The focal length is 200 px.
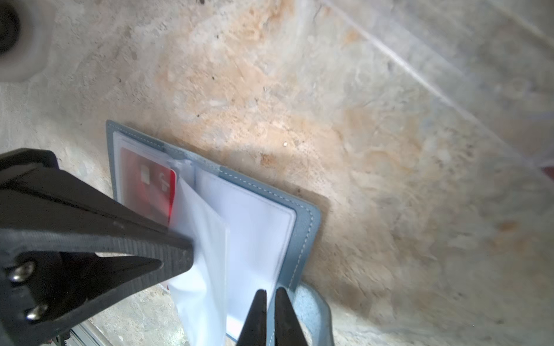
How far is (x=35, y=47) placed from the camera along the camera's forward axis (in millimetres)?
173

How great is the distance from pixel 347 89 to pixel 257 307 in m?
0.089

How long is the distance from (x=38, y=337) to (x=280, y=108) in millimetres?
144

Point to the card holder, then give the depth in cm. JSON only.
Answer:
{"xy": [303, 217], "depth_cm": 9.4}

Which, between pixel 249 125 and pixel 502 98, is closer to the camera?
pixel 502 98

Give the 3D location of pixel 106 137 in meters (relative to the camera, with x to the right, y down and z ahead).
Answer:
(-0.136, -0.026, 0.154)

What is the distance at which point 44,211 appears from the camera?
73 mm

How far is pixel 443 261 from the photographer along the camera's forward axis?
8.0 centimetres

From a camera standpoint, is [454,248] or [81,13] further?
[81,13]

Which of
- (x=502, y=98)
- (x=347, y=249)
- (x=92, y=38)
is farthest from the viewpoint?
(x=92, y=38)

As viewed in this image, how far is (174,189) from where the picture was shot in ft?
0.396

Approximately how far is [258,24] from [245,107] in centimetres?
3.4

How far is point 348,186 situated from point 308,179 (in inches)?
0.73

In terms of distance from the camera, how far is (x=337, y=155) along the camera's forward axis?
0.090 metres

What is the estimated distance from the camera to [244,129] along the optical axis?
0.106m

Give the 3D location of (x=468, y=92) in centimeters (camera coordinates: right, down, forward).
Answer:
(6.3, -2.5, 7.1)

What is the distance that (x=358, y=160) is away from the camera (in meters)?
0.087

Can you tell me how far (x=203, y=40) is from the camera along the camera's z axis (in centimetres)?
10.8
